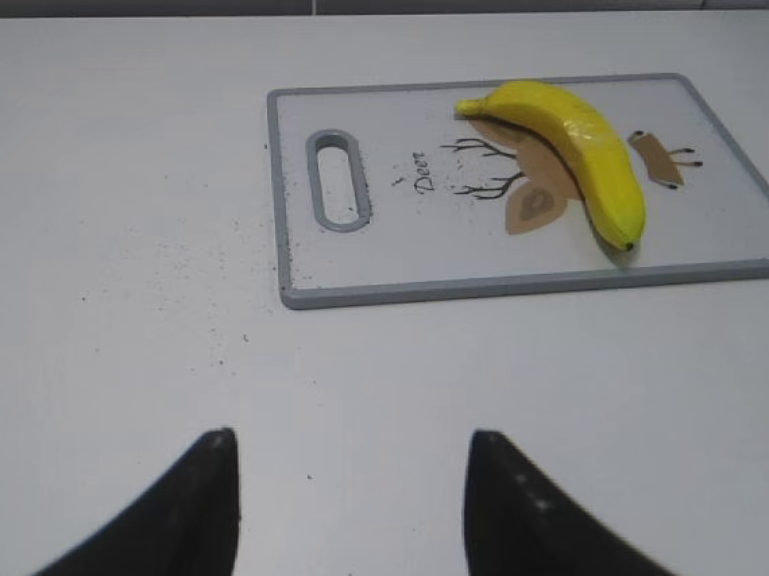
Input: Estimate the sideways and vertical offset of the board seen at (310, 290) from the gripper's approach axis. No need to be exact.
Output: 2 centimetres left and 7 centimetres down.
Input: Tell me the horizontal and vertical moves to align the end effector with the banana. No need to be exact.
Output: 16 centimetres right and 2 centimetres up.
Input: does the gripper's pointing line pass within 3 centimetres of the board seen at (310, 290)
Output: No.
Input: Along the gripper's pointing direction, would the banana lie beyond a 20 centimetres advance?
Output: Yes.
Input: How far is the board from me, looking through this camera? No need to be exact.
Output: 42 centimetres.
